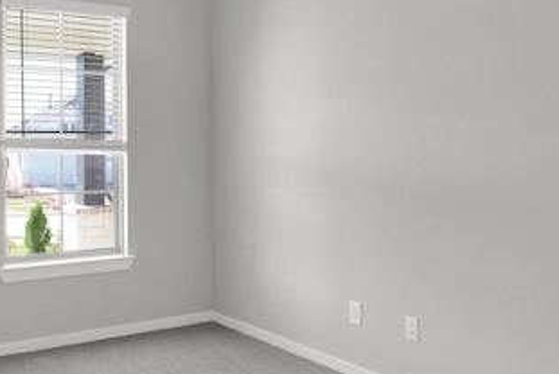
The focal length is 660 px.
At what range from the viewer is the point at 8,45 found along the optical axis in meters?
3.89

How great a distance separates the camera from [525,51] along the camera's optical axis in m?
2.88

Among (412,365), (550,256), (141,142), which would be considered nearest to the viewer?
(550,256)

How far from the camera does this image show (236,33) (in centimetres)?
450

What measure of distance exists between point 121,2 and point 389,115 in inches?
77.7

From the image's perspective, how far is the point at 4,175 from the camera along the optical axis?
3.81 m

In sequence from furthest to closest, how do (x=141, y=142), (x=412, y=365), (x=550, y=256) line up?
1. (x=141, y=142)
2. (x=412, y=365)
3. (x=550, y=256)

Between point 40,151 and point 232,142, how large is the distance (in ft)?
4.26

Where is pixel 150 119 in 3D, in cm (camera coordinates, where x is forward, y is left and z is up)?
(444, 88, 46)

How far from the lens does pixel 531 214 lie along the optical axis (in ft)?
9.40

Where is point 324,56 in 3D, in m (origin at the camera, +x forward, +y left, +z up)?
(3.85, -0.24, 0.73)

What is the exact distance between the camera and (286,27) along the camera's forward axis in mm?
4097

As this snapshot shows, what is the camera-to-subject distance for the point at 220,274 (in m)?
4.72

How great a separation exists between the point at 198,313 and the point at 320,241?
1294 mm

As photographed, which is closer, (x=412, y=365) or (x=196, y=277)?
(x=412, y=365)

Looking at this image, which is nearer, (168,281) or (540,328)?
(540,328)

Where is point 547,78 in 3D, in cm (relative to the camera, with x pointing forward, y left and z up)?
(280, -103, 42)

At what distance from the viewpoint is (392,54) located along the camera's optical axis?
3.45 meters

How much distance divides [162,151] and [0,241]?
1260 millimetres

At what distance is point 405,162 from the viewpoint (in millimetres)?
3389

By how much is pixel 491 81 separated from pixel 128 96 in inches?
91.7

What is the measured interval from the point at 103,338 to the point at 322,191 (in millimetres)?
1731

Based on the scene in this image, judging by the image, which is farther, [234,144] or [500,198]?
[234,144]
